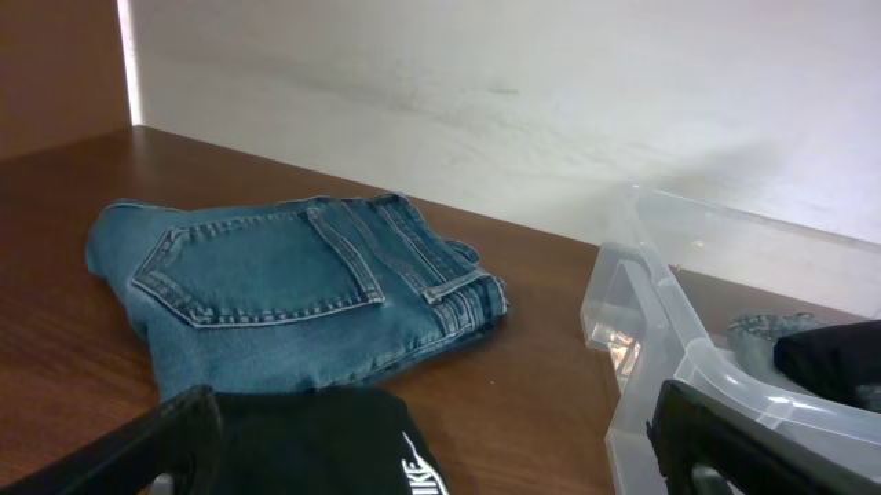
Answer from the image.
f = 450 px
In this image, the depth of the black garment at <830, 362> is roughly 35.3 cm.
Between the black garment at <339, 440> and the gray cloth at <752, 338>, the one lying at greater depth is the gray cloth.
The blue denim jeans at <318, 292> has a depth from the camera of 31.9 cm.
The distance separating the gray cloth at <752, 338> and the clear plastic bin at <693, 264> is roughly 9.2 cm.
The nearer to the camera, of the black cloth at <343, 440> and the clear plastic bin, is the black cloth.
